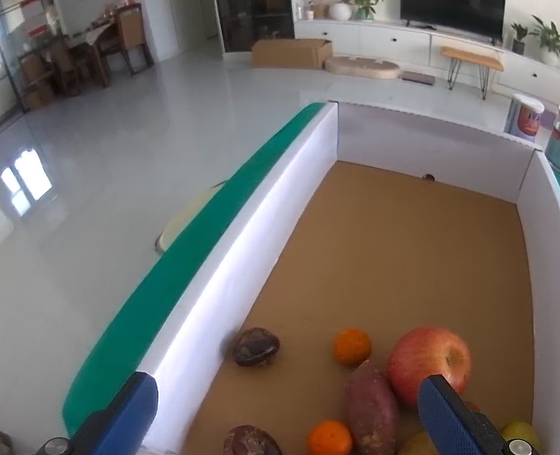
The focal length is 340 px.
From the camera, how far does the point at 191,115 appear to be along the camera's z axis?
7.094 feet

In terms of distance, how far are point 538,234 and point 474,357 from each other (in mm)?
177

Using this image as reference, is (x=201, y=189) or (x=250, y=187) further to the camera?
(x=201, y=189)

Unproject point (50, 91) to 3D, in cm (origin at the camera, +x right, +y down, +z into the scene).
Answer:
(-320.5, -207.7, 368.0)

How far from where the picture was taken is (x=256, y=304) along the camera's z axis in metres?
0.32

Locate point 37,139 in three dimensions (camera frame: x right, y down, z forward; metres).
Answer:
(-2.341, -0.971, 2.593)

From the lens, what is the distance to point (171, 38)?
149.31 inches

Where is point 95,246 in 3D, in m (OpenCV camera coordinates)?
(-0.802, 0.055, 1.309)

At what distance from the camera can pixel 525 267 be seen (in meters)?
0.32

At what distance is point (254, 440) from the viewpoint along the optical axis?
204 mm

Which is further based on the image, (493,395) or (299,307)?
(299,307)

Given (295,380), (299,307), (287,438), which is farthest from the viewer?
(299,307)

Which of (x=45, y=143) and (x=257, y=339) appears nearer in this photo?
(x=257, y=339)

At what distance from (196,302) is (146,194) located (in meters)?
1.47

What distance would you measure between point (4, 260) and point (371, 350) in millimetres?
1867

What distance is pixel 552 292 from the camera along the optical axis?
0.24 meters

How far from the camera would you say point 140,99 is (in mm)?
2667

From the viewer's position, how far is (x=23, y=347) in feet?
3.09

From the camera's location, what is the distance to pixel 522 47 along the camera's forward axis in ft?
6.30

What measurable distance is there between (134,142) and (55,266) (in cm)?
103.3

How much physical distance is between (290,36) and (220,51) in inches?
46.36

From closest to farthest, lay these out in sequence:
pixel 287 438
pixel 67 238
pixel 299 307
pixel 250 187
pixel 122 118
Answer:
pixel 287 438 < pixel 299 307 < pixel 250 187 < pixel 67 238 < pixel 122 118

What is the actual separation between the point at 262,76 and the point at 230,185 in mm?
2460
